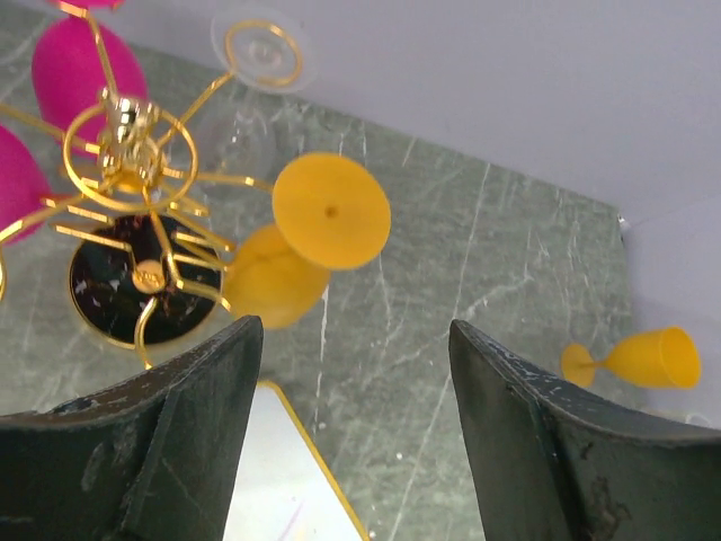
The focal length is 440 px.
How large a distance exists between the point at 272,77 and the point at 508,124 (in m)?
0.49

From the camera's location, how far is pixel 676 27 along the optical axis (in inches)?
18.66

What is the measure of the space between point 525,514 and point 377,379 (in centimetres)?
49.7

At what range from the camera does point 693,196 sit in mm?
780

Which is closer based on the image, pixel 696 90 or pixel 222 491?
pixel 222 491

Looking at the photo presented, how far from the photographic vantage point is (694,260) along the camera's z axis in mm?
772

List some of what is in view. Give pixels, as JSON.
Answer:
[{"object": "orange wine glass", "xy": [329, 211]}, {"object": "wine glass rack", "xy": [126, 138]}]

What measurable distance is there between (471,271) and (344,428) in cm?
31.0

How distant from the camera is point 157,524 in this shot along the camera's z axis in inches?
3.06

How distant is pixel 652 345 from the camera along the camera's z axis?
0.59m

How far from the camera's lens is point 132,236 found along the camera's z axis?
480 millimetres

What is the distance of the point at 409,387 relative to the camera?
1.939ft

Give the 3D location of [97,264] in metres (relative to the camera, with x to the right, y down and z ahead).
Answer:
(-0.275, -0.010, 0.459)

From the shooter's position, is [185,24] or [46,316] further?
[185,24]

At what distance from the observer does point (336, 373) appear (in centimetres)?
55.5

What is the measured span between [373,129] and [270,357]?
0.38 m

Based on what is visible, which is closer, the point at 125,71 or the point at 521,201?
the point at 125,71

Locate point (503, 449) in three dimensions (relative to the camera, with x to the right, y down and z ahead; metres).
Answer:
(0.032, 0.040, 0.099)
